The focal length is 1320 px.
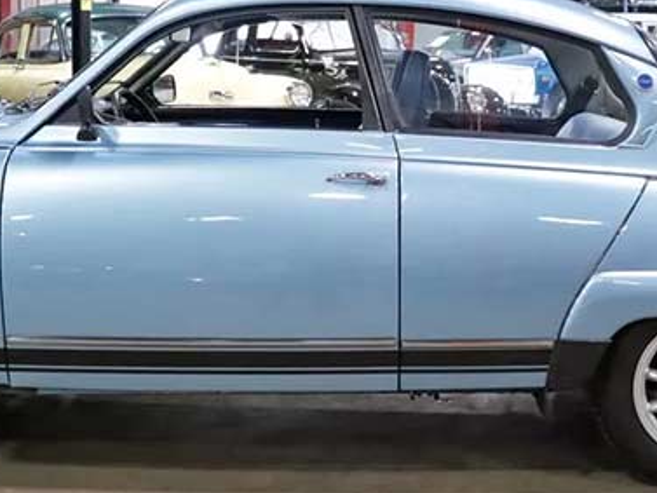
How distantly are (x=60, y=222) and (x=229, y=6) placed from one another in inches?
35.7

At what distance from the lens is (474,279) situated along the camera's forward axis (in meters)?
4.06

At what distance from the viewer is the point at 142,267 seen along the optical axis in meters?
4.05

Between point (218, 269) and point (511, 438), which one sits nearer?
point (218, 269)

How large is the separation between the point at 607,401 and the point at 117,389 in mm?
1559

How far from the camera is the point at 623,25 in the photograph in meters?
4.36

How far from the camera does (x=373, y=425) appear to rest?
497cm

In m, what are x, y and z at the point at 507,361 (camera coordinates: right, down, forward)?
(0.56, 0.36, 4.15)

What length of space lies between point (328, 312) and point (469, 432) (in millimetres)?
1102

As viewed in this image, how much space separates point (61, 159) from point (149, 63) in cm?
54

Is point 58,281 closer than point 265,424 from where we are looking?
Yes

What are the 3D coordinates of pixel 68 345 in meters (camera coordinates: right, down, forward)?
(-0.81, 0.31, 4.12)

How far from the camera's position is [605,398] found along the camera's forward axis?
425 cm

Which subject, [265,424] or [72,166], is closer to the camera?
[72,166]

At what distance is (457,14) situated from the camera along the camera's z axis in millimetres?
4275

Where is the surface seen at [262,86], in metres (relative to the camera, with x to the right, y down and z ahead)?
(-0.30, -0.72, 5.87)

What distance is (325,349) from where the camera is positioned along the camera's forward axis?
4.11 meters

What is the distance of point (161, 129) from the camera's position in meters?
4.16

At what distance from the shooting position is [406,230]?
4035 millimetres

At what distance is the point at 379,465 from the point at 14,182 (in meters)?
1.55

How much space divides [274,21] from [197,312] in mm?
1055
